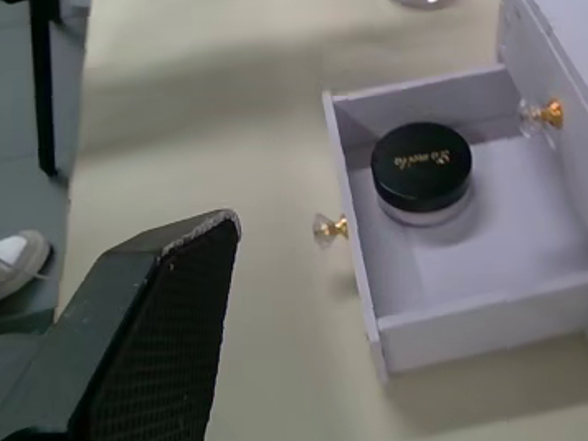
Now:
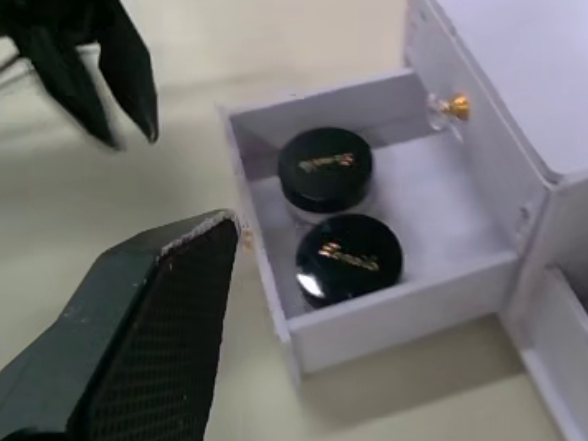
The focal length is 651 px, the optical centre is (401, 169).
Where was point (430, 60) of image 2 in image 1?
[523, 61]
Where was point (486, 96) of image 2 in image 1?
[582, 103]
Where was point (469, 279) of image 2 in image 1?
[557, 299]
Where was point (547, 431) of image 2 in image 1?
out of view
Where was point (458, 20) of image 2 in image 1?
[556, 19]
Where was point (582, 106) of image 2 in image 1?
out of view
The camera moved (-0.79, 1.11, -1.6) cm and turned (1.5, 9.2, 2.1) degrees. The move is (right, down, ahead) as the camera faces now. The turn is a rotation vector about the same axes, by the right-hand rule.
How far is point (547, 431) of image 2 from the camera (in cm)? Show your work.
Match in image 1: out of view, so can't triangulate
Depth by eye ~ 30.7 cm
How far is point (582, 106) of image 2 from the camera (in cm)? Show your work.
Match in image 1: out of view, so can't triangulate
Depth by eye ~ 28.1 cm
